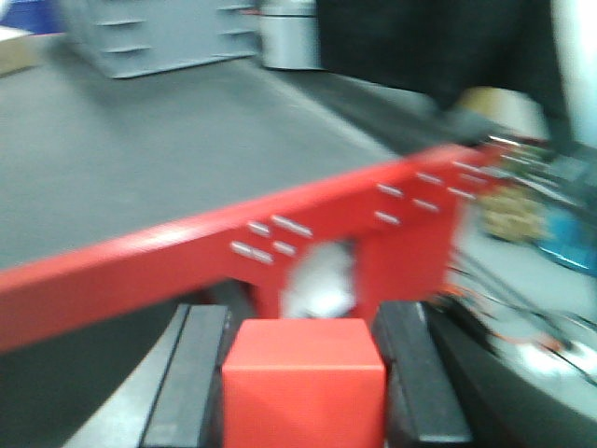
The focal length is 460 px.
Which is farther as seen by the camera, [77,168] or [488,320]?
[488,320]

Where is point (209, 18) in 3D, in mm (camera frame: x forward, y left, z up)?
(1209, 232, 495)

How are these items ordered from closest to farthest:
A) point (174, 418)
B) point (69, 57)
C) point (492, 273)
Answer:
1. point (174, 418)
2. point (69, 57)
3. point (492, 273)

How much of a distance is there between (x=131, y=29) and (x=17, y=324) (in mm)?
815

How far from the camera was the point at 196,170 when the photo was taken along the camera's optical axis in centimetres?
80.7

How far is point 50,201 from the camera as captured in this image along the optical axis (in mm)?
723

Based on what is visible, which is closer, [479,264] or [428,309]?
[428,309]

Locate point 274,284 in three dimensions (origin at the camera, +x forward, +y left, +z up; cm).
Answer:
(71.0, 3.7, -11.8)

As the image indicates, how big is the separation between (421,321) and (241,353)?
0.127 ft

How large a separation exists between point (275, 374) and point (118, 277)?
22.17 inches

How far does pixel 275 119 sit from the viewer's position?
3.252 feet

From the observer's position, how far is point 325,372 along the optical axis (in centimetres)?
9.1

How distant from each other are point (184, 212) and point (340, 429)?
0.639 metres

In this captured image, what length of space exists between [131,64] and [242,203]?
66.6 centimetres

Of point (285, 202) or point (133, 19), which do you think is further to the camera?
point (133, 19)

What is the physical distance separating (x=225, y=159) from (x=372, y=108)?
1.264 ft

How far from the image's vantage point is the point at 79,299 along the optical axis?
0.587 m

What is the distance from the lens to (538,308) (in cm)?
148.6

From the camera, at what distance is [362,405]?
3.57 inches

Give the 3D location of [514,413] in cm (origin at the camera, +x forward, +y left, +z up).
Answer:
(6.6, -3.1, -2.9)

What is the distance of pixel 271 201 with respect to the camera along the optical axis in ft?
2.317

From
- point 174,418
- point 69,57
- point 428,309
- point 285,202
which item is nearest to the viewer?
point 174,418

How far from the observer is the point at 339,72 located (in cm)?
99.6
